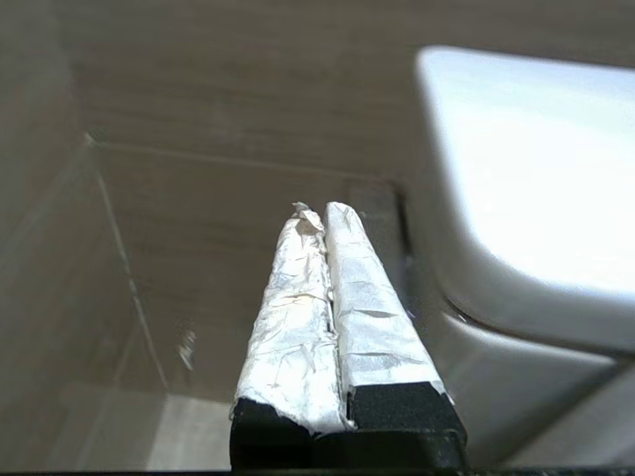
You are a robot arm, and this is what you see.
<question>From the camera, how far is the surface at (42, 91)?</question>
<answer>35.3cm.</answer>
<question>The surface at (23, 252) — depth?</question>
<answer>35.4cm.</answer>
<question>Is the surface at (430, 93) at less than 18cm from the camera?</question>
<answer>No.</answer>
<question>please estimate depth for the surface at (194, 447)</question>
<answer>81.1cm.</answer>
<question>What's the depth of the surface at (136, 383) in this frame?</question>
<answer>68.7cm.</answer>
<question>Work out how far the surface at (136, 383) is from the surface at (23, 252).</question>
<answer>40.8cm.</answer>
